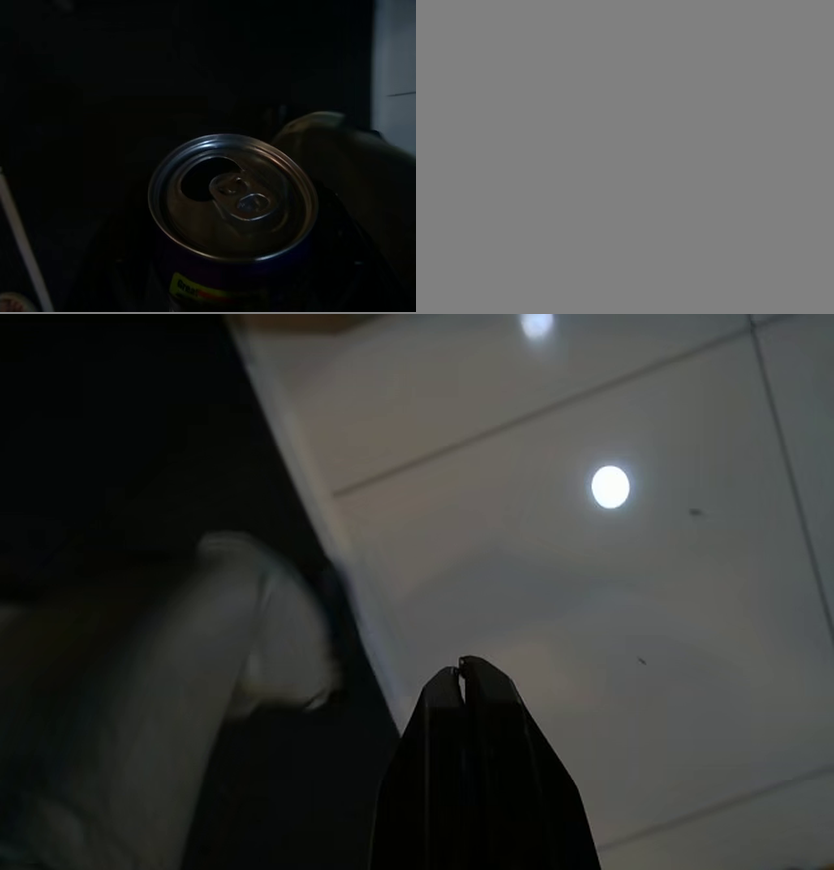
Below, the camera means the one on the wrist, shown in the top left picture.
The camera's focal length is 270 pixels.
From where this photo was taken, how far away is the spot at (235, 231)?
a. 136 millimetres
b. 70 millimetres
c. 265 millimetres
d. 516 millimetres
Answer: b
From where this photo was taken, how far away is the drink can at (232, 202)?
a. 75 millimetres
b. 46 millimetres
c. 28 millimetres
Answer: a
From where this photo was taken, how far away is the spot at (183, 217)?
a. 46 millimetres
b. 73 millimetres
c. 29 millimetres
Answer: b
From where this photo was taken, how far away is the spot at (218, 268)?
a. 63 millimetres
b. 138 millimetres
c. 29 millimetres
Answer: a
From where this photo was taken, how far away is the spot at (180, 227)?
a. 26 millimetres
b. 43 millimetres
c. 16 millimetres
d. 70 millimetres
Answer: d
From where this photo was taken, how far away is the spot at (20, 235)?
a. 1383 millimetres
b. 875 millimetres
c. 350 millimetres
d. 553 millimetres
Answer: d
